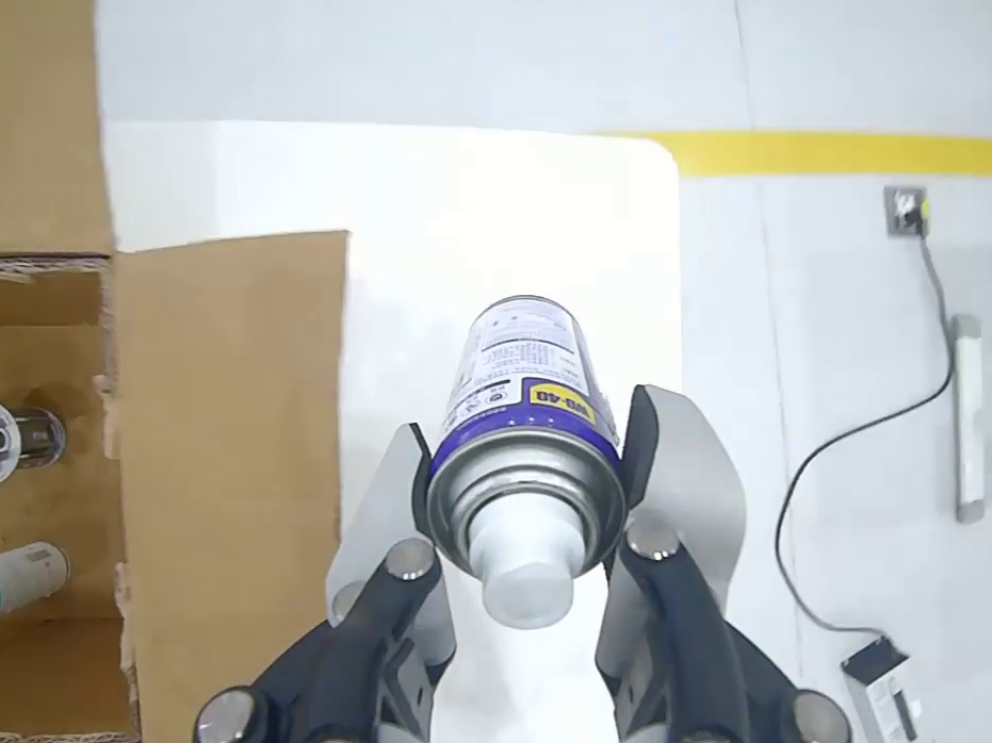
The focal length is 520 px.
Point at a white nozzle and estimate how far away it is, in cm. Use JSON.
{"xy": [525, 544], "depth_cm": 9.6}
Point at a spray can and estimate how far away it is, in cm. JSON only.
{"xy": [525, 493], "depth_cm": 10.5}
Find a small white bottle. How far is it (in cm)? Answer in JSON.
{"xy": [33, 567], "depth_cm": 33.0}
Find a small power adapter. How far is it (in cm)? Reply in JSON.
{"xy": [881, 684], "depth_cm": 102.3}
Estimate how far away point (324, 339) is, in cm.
19.6
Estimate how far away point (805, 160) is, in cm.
112.7
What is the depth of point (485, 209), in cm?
41.2
